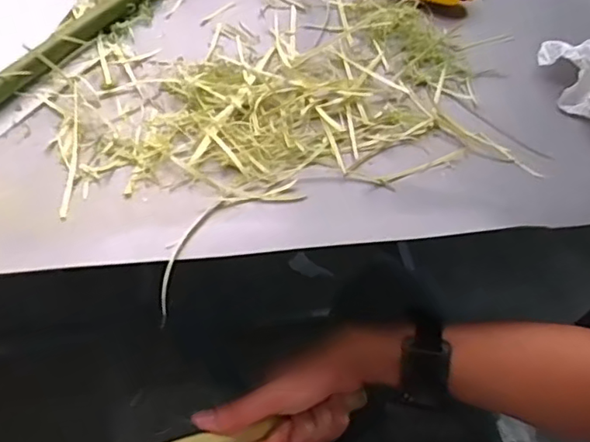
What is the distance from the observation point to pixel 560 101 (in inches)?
21.22

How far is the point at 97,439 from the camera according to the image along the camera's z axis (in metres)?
1.053

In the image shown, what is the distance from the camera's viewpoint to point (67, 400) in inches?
42.47

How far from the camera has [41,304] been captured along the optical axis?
109.9 centimetres

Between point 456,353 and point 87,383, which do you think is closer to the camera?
point 456,353

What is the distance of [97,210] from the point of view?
41.5 cm

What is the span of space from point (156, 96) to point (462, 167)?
0.260 meters

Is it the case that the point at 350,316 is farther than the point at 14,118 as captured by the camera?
Yes

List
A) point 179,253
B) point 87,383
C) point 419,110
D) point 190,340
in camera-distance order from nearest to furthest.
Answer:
1. point 179,253
2. point 419,110
3. point 190,340
4. point 87,383

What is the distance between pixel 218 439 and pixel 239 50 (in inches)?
12.77

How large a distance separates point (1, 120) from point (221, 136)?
175 millimetres

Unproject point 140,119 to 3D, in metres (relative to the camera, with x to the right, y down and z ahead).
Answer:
(-0.125, -0.082, 0.472)

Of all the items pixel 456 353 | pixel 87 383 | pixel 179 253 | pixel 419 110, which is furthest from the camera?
pixel 87 383

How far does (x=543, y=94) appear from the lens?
553mm

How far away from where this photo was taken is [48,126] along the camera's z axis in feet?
1.524

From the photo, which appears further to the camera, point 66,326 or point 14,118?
point 66,326

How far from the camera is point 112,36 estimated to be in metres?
0.526

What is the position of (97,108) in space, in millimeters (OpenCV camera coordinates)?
(-162, -93, 477)

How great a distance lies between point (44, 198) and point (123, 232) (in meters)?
0.068

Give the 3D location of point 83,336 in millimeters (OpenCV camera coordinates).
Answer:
(-397, 216, 1093)

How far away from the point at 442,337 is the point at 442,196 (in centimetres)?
11.3

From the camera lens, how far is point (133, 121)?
47.1 centimetres

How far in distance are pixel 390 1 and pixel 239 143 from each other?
240 millimetres
